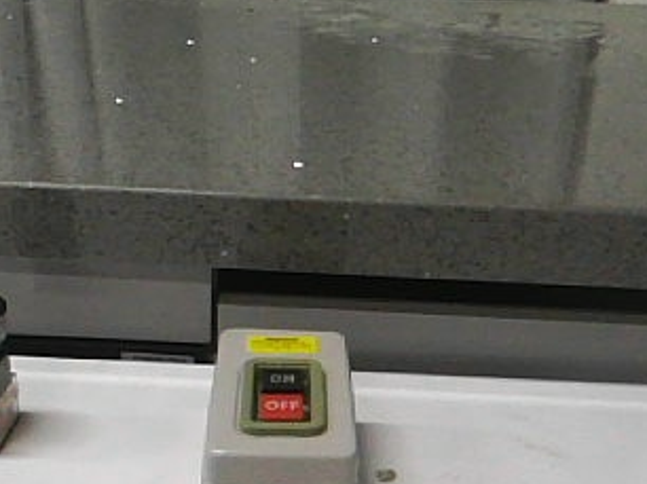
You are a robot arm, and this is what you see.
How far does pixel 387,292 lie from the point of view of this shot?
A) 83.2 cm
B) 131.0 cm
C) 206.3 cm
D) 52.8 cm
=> D
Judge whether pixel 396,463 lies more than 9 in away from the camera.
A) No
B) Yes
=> B
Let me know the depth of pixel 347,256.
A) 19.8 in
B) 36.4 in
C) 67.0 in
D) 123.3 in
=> A
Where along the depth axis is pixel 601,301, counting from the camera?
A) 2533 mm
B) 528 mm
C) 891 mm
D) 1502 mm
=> B
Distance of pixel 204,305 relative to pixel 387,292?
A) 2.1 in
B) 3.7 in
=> B
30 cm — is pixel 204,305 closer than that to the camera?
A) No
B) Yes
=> A
